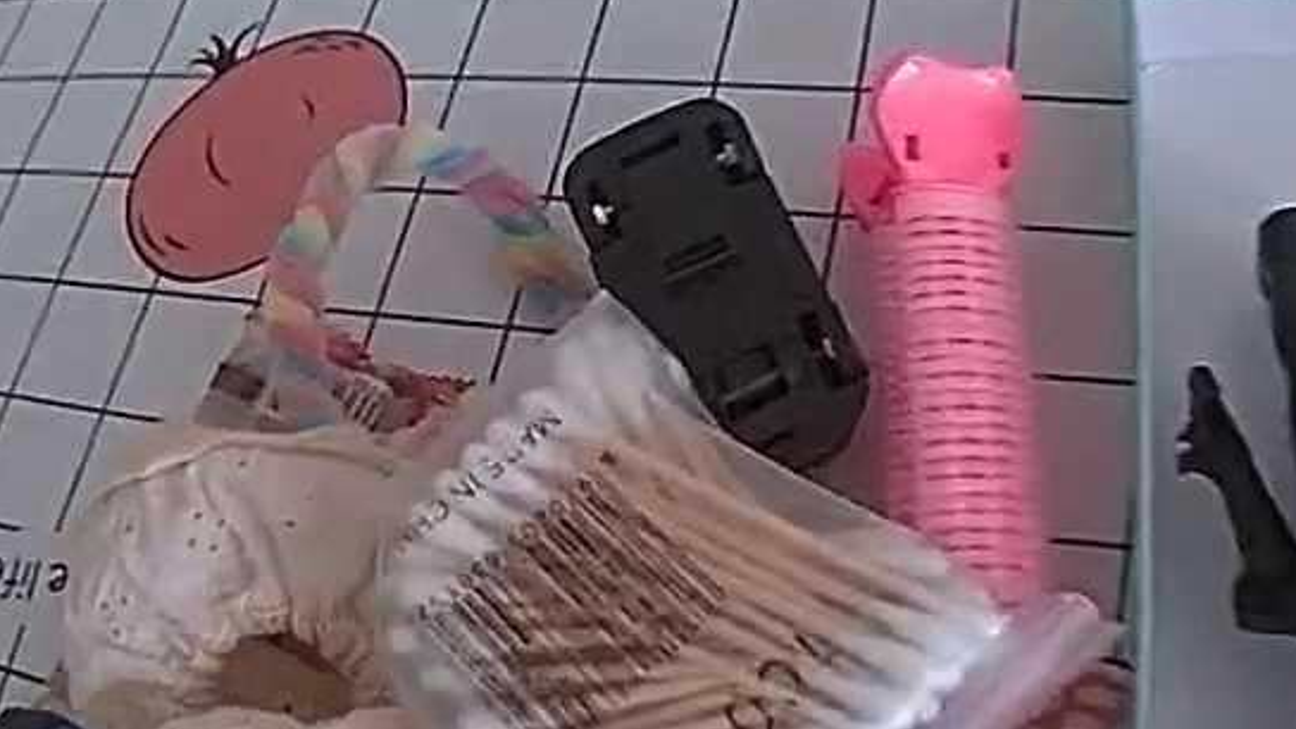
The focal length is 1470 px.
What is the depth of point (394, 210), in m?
0.29
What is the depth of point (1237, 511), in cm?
19.8
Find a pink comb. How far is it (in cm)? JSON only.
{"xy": [923, 189], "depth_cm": 23.0}
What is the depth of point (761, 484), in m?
0.19
